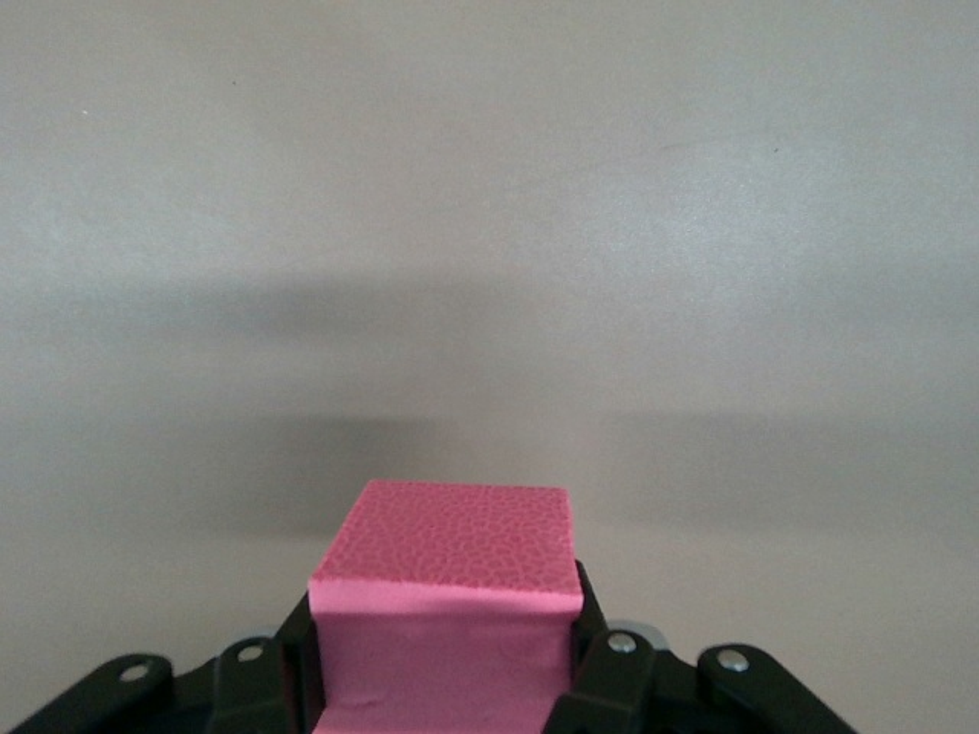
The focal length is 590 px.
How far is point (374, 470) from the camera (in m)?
0.326
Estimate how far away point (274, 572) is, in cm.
33.9
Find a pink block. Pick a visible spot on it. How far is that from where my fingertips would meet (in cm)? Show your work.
Where the fingertips would meet: at (454, 584), depth ≈ 16.4 cm
Pink block: at (447, 592), depth ≈ 12.1 cm
Ahead = object depth − fingertip depth = 12.1 − 16.4 = -4.3 cm
Right of the fingertips ≈ 0.1 cm
Down from the fingertips ≈ -1.4 cm
Straight-line distance = √(ahead² + right² + down²) = √((-4.3)² + 0.1² + (-1.4)²) = 4.5 cm
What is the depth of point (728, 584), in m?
0.330
